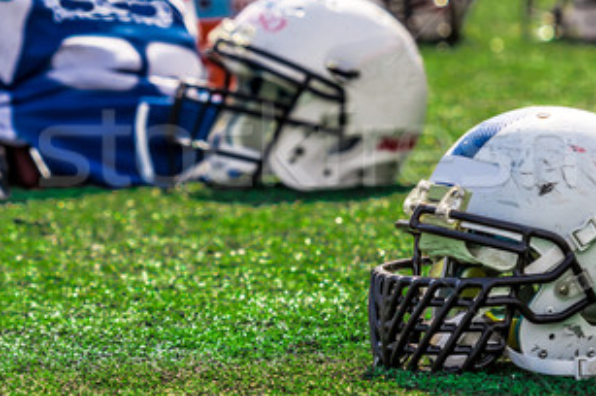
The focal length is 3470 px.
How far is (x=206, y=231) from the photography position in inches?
336

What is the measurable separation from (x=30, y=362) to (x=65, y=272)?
124 cm

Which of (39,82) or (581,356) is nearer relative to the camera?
(581,356)

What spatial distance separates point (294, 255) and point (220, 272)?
286mm

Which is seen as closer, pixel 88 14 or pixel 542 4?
pixel 88 14

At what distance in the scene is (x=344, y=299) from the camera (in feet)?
24.1

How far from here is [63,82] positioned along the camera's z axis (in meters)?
9.36

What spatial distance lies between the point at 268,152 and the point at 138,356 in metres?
2.54

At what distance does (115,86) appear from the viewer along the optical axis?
9443 millimetres

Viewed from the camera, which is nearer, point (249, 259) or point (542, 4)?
point (249, 259)

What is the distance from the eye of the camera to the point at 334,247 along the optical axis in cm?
817

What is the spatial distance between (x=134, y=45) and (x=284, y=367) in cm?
325

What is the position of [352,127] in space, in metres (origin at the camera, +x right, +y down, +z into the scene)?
(0.14, -0.19, 9.08)

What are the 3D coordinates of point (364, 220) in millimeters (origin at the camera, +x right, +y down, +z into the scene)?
(165, 56, 8650)

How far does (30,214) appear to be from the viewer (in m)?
8.87

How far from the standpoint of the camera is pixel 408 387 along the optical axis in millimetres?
6134

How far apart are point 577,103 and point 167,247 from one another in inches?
136

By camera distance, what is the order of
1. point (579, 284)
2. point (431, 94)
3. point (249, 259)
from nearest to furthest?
point (579, 284) < point (249, 259) < point (431, 94)

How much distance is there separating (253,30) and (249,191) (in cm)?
53

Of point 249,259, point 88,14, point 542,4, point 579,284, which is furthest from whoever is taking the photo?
point 542,4

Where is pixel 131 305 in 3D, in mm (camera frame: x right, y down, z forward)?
(-354, 228, 7349)

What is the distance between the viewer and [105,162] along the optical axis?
9470 millimetres

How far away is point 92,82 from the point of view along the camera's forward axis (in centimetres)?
940
